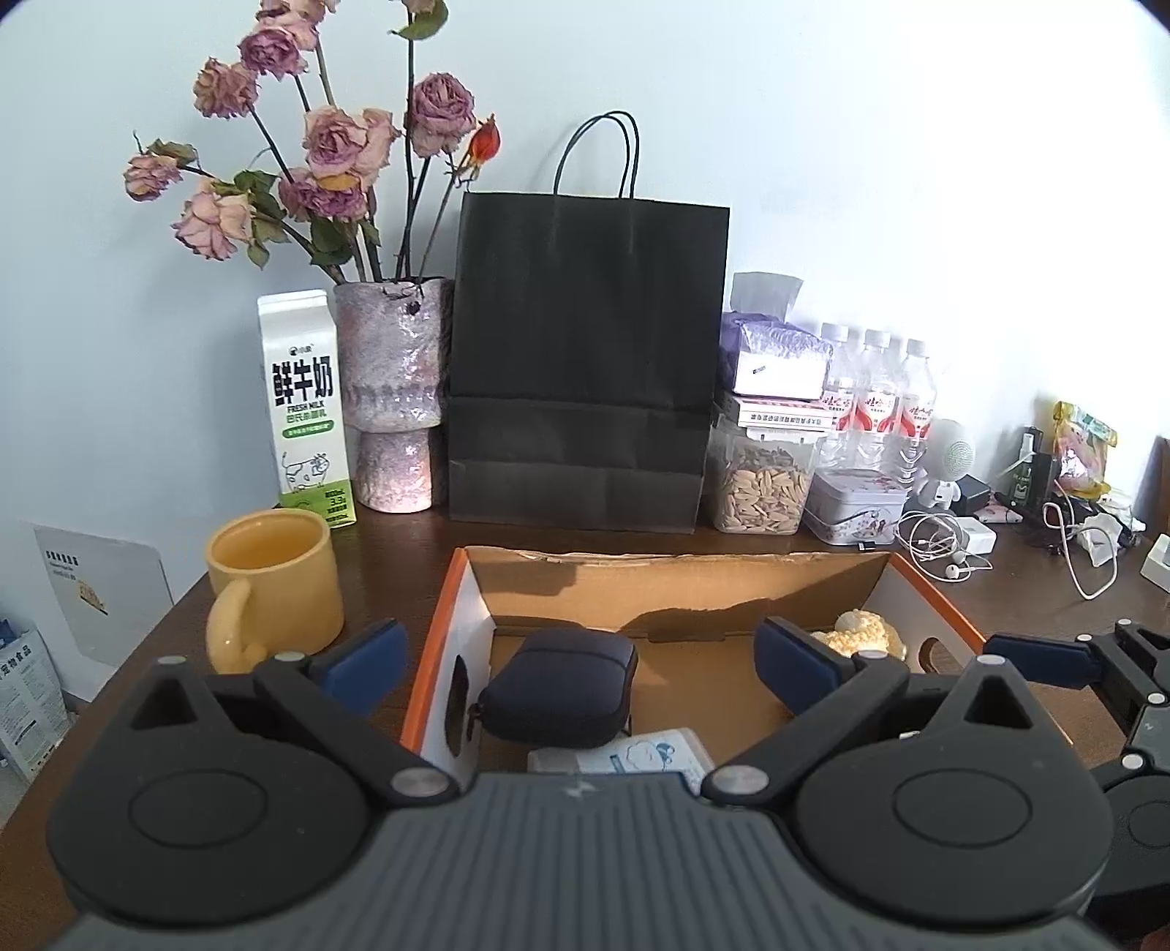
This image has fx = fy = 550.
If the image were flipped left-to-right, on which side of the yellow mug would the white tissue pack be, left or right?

Left.

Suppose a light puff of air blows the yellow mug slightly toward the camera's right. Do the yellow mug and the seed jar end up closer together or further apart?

Closer together.

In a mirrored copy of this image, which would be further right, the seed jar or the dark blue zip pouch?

The dark blue zip pouch.

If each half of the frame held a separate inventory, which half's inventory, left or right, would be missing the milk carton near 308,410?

Right.

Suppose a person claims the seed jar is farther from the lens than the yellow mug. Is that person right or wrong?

Right.

